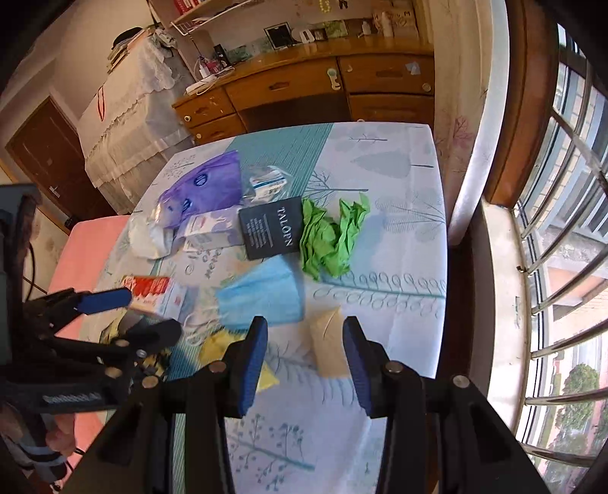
The tan box at (x=331, y=342) or the point at (x=368, y=98): which one is farther away from the camera? Reply in plain English.
The farther one is the point at (x=368, y=98).
The wooden dresser at (x=304, y=87) or the point at (x=378, y=238): which one is farther away from the camera? Reply in plain English.
The farther one is the wooden dresser at (x=304, y=87).
The point at (x=418, y=306) or the point at (x=463, y=212): which one is farther away from the camera? Reply in plain English.
The farther one is the point at (x=463, y=212).
The point at (x=375, y=440) or the point at (x=115, y=351): which one is farther away from the camera? Reply in plain English.
The farther one is the point at (x=375, y=440).
